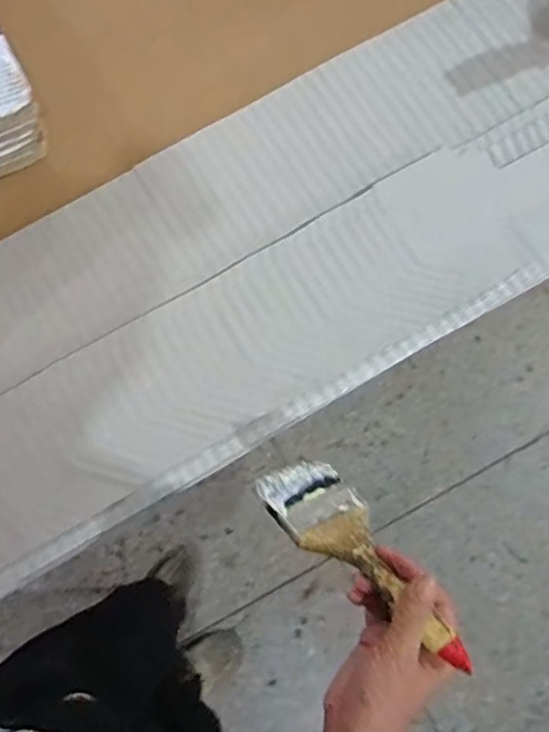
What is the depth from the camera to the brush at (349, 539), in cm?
45.6
